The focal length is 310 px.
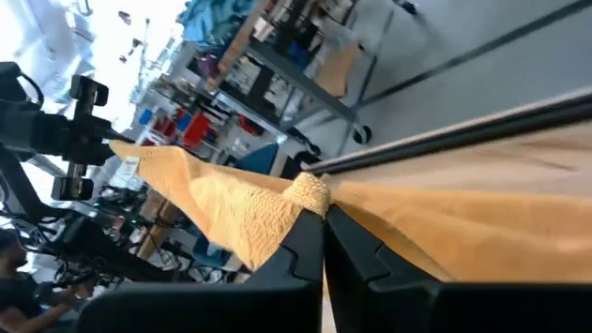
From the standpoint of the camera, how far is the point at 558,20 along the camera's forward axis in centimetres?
120.9

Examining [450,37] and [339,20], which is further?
[339,20]

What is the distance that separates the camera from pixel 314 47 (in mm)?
2341

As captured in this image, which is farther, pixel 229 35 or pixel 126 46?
pixel 126 46

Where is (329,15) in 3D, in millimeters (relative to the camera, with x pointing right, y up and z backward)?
(266, 1187, -2363)

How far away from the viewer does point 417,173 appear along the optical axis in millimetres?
452

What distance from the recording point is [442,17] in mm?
1884

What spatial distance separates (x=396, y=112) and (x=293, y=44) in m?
1.002

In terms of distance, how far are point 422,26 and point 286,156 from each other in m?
1.859

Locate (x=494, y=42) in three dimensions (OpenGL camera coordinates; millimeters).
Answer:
(949, 591, -1429)

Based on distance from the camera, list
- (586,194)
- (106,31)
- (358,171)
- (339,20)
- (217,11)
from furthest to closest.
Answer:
(106,31) → (339,20) → (217,11) → (358,171) → (586,194)

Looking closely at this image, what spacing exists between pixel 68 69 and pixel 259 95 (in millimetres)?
4146

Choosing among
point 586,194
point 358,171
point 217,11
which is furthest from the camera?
point 217,11

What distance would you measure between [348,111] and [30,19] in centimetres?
409.9

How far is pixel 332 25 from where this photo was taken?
7.429 ft

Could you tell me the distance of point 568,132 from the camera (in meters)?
0.305

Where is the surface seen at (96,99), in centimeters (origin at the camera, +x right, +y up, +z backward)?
(-30.6, 10.2, -45.9)

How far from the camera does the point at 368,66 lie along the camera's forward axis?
2386mm

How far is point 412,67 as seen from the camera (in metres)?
1.890

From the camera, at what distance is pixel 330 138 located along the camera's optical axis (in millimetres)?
2325

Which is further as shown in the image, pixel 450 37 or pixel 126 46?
pixel 126 46

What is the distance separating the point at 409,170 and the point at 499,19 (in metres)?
1.495

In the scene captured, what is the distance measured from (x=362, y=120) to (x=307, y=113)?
1.318 ft
